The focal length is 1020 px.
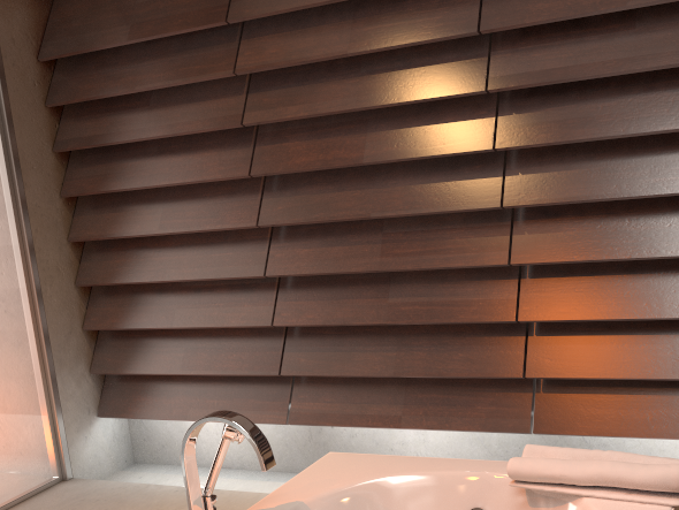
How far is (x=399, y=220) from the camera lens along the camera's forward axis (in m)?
3.59

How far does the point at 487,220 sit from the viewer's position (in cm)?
340

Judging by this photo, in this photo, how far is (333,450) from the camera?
4050 mm

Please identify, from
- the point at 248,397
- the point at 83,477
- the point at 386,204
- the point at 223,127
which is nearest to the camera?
the point at 386,204

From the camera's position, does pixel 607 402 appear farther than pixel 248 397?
No

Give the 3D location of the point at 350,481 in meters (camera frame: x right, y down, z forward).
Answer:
(0.03, 0.51, 2.37)

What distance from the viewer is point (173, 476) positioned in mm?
4368

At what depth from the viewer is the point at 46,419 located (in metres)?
4.25

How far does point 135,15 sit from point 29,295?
1.20 meters

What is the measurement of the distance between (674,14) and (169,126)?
194cm

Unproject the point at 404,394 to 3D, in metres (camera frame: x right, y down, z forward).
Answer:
(0.23, 0.50, 3.69)

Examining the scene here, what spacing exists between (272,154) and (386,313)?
0.72 m

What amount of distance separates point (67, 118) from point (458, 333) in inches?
75.5

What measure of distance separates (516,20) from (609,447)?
146 centimetres

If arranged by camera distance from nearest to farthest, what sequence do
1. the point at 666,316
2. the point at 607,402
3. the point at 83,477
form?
the point at 666,316
the point at 607,402
the point at 83,477

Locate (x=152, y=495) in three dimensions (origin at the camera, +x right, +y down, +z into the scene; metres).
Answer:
(-0.70, 0.90, 3.97)

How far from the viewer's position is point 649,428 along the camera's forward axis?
3187mm

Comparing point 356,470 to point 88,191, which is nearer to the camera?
point 356,470

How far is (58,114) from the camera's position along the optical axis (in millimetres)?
4315

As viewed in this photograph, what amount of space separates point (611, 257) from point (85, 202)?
228cm

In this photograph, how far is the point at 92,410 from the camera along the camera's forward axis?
4.42 metres

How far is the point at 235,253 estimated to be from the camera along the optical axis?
394 centimetres

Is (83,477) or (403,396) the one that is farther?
(83,477)
